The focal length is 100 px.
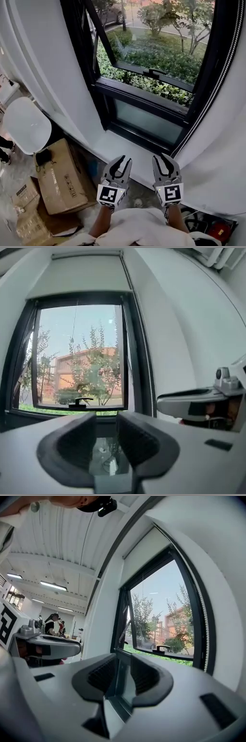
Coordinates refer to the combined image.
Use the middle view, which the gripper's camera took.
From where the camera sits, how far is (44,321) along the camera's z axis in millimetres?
586

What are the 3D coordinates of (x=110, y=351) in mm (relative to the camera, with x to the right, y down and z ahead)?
(-87, -130, 684)

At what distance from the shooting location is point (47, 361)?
0.591 m

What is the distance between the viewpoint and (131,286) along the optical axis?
56.1 centimetres

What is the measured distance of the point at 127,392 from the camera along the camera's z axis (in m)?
0.683

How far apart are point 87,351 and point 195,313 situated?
2.005 feet

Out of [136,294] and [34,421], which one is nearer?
[34,421]

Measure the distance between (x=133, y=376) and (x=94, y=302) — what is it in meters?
0.594

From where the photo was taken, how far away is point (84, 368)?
2.118 ft

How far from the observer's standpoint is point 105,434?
1.376ft

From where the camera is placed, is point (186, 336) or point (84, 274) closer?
point (186, 336)

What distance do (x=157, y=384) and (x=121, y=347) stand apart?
0.381 metres

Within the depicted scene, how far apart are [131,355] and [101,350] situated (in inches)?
10.02

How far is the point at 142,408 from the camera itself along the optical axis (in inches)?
18.38

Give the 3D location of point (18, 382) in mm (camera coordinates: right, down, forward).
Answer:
(-621, 86, 429)

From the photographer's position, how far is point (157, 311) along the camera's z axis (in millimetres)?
382

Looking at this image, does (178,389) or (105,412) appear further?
(105,412)
